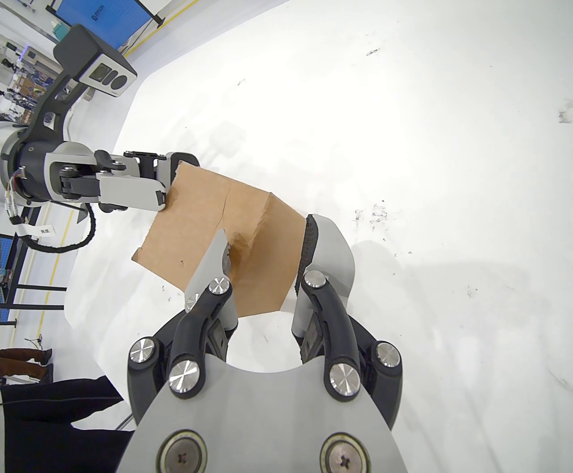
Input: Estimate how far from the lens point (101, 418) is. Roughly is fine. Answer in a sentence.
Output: In this image, the depth of point (101, 418) is roughly 1137 millimetres.
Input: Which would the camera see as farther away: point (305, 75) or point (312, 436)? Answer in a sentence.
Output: Between point (305, 75) and point (312, 436), the greater distance from the camera belongs to point (305, 75).
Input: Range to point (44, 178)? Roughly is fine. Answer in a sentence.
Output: The estimated depth of point (44, 178) from the camera is 169 millimetres.
